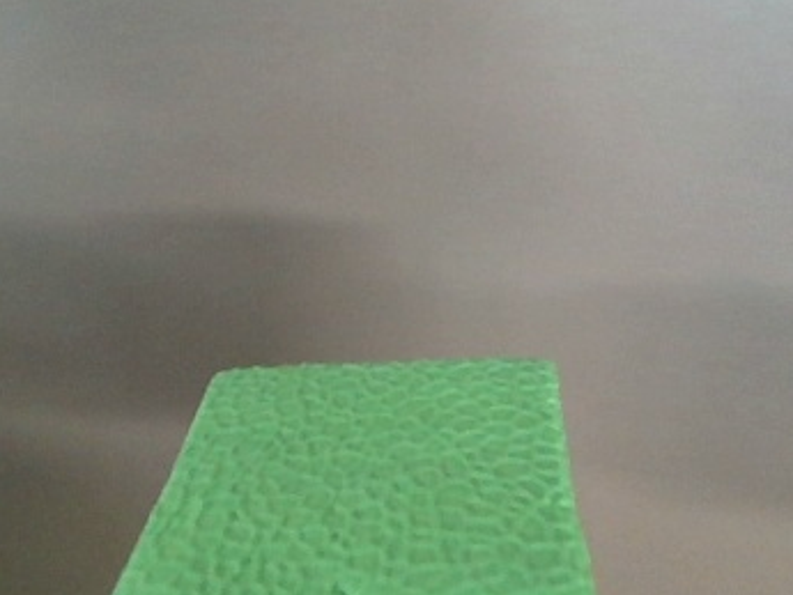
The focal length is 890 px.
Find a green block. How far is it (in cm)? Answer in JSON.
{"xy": [359, 520], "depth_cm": 12.3}
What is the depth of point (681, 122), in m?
0.260
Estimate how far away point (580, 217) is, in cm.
27.1
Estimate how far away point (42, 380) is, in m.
0.298
